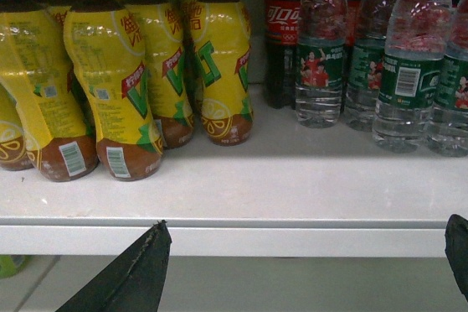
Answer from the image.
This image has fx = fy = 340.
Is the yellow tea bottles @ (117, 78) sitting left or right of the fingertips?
left
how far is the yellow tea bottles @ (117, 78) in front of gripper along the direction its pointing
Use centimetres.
22.6 centimetres
